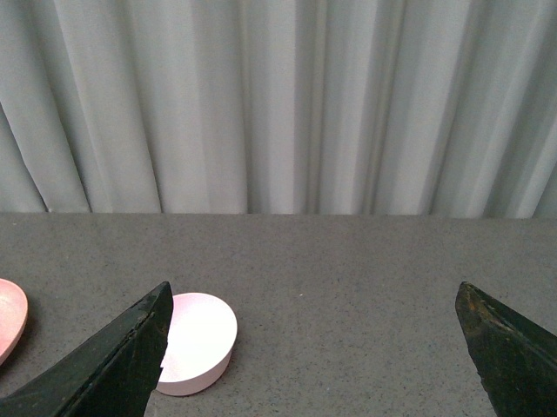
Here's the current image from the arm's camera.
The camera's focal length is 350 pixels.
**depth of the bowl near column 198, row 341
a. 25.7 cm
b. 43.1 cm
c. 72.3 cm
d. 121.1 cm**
b

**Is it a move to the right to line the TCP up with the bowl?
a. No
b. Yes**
a

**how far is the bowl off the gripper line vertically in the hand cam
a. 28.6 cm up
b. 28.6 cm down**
b

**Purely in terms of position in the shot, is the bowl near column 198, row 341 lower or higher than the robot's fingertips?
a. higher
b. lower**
b

